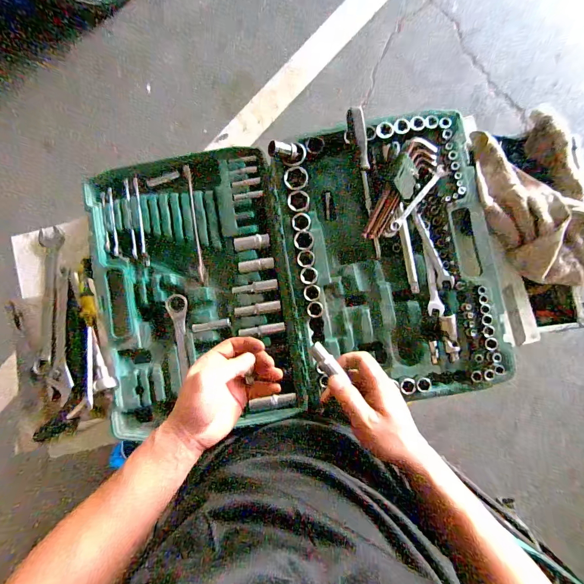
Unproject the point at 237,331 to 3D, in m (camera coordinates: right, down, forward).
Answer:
(-0.087, 0.064, 0.506)

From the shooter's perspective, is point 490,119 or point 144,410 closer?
point 144,410

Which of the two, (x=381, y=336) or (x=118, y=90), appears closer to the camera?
(x=381, y=336)

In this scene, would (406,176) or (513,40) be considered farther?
(513,40)

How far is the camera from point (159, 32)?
51.12 inches

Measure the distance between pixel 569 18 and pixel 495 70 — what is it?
1.075 feet

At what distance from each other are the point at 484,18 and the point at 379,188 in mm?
1296

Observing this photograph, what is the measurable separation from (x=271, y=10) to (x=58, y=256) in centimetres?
136.0

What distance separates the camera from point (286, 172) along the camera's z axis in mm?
500

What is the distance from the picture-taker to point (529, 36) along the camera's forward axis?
1241 millimetres

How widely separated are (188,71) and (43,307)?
4.172 ft

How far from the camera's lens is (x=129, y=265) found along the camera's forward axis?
0.518 meters

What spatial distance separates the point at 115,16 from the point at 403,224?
5.037ft

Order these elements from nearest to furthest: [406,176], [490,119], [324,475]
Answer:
[324,475]
[406,176]
[490,119]

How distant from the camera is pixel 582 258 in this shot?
0.478 metres

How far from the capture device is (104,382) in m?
0.466

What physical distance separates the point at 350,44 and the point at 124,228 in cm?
133.5

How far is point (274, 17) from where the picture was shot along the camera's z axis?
1.303 m

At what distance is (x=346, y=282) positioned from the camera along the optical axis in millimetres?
505

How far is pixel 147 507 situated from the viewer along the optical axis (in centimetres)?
31.6

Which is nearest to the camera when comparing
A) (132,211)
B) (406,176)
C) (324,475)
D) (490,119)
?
(324,475)

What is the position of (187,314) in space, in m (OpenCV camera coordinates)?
(-0.169, 0.037, 0.509)

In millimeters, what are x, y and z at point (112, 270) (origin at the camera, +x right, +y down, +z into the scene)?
(-292, -35, 511)
